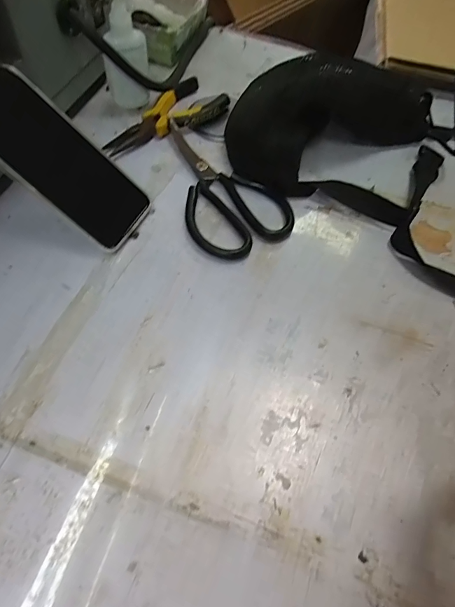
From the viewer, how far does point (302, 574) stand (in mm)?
249

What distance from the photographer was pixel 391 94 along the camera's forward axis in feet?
1.492

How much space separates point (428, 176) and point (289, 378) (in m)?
0.289

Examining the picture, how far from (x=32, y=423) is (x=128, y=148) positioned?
29.5 cm

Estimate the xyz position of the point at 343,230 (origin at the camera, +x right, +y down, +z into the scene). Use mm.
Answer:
(117, -74, 401)

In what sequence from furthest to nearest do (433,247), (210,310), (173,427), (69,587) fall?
1. (433,247)
2. (210,310)
3. (173,427)
4. (69,587)

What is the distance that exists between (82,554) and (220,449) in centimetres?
10.6

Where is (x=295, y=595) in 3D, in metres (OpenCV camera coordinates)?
(0.042, 0.178, 0.243)

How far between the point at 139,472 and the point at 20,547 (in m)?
0.081

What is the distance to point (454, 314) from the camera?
0.351 m

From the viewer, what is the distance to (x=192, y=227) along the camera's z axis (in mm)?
375

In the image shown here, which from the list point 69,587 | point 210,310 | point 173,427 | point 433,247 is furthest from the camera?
point 433,247

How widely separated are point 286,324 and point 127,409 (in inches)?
5.72

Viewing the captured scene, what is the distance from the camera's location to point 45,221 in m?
0.376

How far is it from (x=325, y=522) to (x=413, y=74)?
53.3 centimetres

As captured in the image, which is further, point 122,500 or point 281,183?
point 281,183

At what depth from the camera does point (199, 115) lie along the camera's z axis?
445 millimetres

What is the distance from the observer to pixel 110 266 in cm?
35.7

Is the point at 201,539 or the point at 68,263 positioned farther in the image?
the point at 68,263

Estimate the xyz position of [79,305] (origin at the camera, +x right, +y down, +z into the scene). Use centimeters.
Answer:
(-12.5, 0.1, 33.7)

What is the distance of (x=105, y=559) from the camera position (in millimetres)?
246

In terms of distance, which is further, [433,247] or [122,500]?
[433,247]

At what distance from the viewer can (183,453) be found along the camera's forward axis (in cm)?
28.1
